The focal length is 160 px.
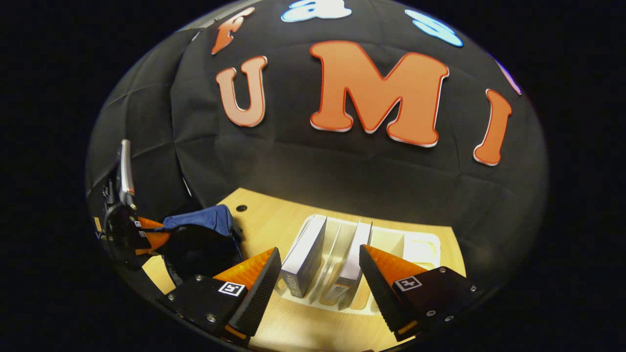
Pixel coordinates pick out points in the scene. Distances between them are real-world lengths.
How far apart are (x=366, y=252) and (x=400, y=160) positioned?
39.0cm

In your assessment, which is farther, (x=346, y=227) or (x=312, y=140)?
(x=312, y=140)

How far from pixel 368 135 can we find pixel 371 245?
0.354 meters

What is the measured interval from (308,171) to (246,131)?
1.006 ft

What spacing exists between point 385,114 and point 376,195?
12.92 inches

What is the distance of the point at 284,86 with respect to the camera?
392mm

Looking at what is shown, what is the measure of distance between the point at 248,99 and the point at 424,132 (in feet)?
1.892

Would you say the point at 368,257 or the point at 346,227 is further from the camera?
the point at 346,227

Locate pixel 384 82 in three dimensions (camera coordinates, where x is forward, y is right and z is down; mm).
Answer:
(295, 176, -277)

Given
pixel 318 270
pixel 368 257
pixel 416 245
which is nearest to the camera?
pixel 368 257

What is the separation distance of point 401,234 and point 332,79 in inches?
19.22

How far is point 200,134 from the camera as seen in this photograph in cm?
61.7

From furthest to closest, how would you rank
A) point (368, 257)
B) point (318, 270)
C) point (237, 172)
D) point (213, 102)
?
1. point (237, 172)
2. point (213, 102)
3. point (318, 270)
4. point (368, 257)

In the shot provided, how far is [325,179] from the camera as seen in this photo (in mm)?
573

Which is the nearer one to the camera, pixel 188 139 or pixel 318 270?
pixel 318 270

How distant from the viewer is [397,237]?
34.2cm

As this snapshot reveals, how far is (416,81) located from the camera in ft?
0.843

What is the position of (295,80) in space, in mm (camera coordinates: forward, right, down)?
(370, -54, -326)

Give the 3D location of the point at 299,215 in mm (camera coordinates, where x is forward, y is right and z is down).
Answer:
(640, -62, 170)

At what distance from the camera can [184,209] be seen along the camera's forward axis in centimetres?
72.7

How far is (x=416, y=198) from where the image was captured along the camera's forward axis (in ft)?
1.609

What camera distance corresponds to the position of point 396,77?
0.273 meters

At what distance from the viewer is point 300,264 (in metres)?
0.208
